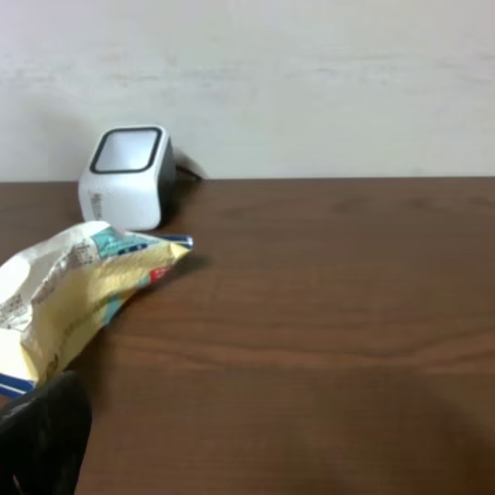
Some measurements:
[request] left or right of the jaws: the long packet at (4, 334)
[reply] Left.
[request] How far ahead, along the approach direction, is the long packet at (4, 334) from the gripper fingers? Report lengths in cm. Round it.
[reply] ~16 cm.
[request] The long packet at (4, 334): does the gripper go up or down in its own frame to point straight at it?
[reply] Down.
